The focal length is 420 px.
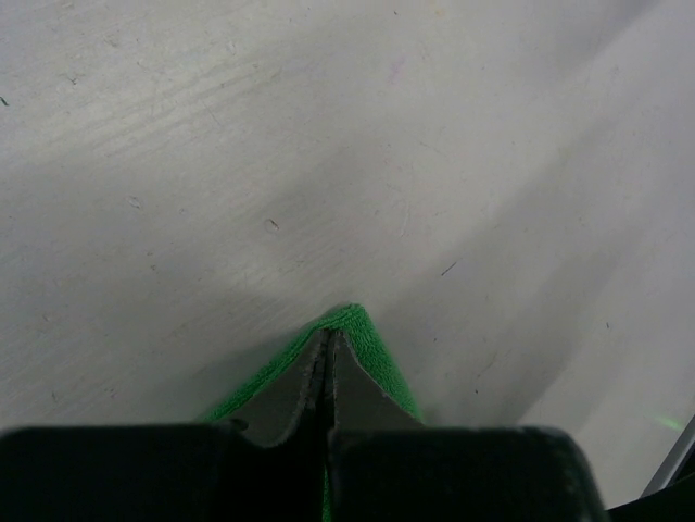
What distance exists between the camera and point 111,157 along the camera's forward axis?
4.54 inches

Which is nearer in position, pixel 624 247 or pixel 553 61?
pixel 553 61

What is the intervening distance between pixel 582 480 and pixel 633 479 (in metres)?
0.368

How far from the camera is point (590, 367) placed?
0.841ft

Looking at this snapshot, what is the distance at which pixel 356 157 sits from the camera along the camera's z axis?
6.06 inches

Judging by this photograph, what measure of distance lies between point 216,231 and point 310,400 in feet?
0.228

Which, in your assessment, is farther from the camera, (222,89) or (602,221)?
(602,221)

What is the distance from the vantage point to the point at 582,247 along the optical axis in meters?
0.234

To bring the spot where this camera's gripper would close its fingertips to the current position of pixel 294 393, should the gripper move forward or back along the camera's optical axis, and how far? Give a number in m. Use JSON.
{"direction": "back", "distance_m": 0.059}

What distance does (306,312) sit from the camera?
15.3 cm

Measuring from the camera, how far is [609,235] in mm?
247

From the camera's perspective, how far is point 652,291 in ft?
0.930

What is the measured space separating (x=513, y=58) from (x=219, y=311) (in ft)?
0.538

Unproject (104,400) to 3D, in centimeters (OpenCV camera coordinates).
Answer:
(-7.3, 4.0, 12.3)

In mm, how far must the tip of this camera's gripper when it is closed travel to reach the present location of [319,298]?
14

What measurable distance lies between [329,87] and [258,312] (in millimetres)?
81

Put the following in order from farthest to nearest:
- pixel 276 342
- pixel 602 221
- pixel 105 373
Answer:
pixel 602 221 → pixel 276 342 → pixel 105 373

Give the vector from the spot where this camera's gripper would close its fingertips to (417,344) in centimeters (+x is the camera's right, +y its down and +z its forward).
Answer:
(3.5, 1.0, 3.4)

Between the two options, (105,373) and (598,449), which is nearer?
(105,373)

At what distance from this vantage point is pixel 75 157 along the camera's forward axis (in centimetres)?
11.1

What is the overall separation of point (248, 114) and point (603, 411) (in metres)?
0.280

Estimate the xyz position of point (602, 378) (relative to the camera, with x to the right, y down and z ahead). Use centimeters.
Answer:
(15.7, 7.3, 26.6)

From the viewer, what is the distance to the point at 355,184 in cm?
15.5

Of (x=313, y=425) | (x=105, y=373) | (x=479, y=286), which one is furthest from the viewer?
(x=479, y=286)

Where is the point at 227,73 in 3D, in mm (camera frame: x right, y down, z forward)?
(-38, -58, 127)

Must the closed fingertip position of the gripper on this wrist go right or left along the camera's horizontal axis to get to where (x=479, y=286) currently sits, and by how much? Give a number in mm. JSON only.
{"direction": "right", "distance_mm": 66}
